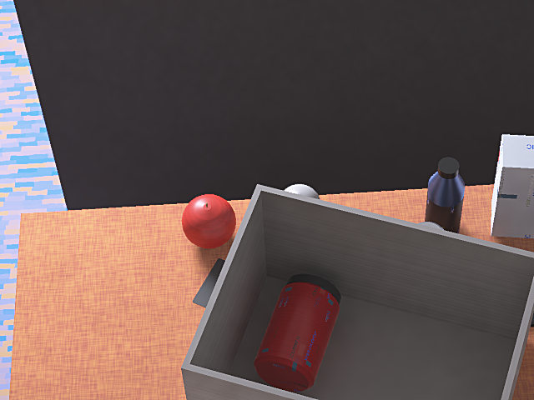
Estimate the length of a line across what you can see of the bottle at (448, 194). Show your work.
True span ≈ 5.3 cm
Edges: (427, 192), (463, 196)
Span in the image = √((463 − 427)² + (196 − 192)²) = 36 px
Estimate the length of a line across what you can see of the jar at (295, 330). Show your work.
True span ≈ 8.5 cm
Edges: (270, 322), (327, 342)
Span in the image = √((327 − 270)² + (342 − 322)²) = 60 px
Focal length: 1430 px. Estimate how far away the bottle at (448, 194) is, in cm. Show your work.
Depth = focal length × true span ÷ span in the image = 1430 × 5.3 ÷ 36 = 210.5 cm
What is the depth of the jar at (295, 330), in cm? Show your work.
Depth = focal length × true span ÷ span in the image = 1430 × 8.5 ÷ 60 = 202.6 cm
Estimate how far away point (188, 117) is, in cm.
259.8
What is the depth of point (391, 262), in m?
1.995
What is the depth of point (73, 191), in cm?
276.3
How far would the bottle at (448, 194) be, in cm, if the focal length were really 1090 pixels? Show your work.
Depth = focal length × true span ÷ span in the image = 1090 × 5.3 ÷ 36 = 160.5 cm
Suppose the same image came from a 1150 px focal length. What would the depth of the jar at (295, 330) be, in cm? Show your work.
Depth = focal length × true span ÷ span in the image = 1150 × 8.5 ÷ 60 = 162.9 cm
